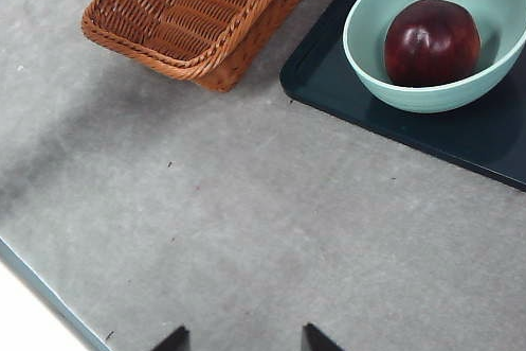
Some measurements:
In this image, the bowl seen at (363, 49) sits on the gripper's right.
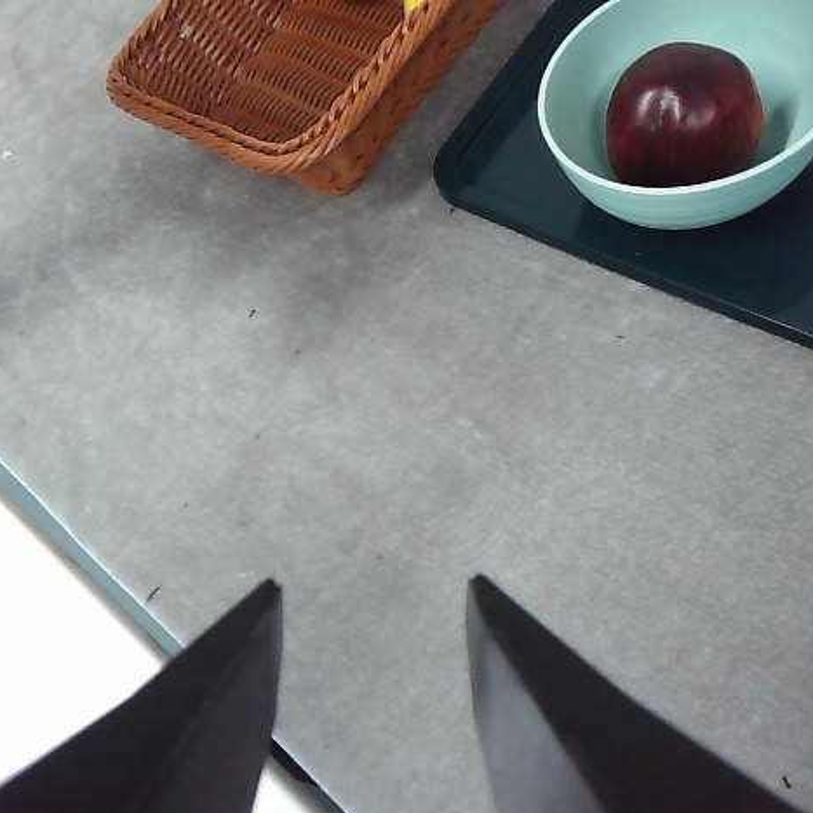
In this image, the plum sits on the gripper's right.
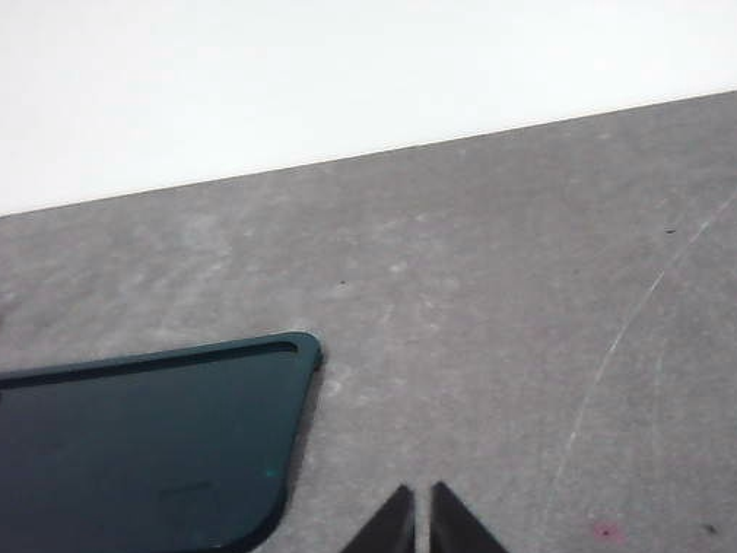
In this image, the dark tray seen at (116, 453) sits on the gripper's left.
